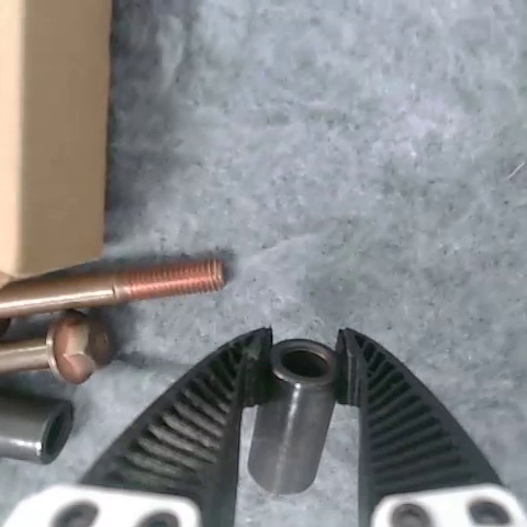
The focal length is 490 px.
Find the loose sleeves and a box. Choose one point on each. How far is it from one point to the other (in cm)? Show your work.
Loose sleeves: at (15, 426), depth ≈ 13.6 cm
Box: at (48, 132), depth ≈ 10.6 cm
Difference across the image ≈ 7.8 cm
Depth difference = 13.6 − 10.6 = 3.0 cm
Straight-line distance = √(difference across the image² + depth difference²) = √(7.8² + 3.0²) = 8.4 cm
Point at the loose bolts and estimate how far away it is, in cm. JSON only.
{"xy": [109, 288], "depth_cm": 13.9}
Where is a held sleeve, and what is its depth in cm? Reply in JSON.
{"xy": [292, 423], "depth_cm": 11.6}
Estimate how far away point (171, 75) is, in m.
0.142
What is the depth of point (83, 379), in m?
0.140
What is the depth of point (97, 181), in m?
0.133
